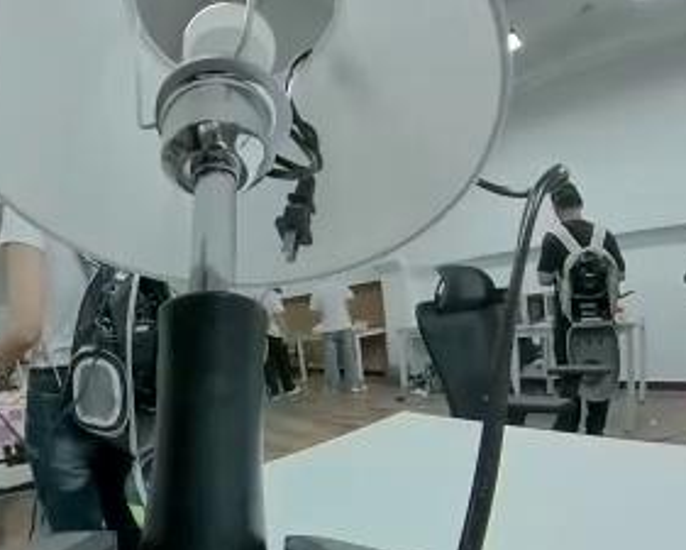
Measured from the camera, the closer of the point at [416, 343] and the point at [447, 316] is the point at [447, 316].
Seen from the camera, the point at [484, 358] lies at a depth of 4.7 feet.
Ranking the point at [467, 235] and the point at [452, 323] by depth, the farther comes out as the point at [467, 235].
Of the point at [455, 336] and the point at [538, 238], the one in front from the camera's view is the point at [455, 336].
From the point at [416, 343] to the point at [452, 323] it is 12.3 feet.
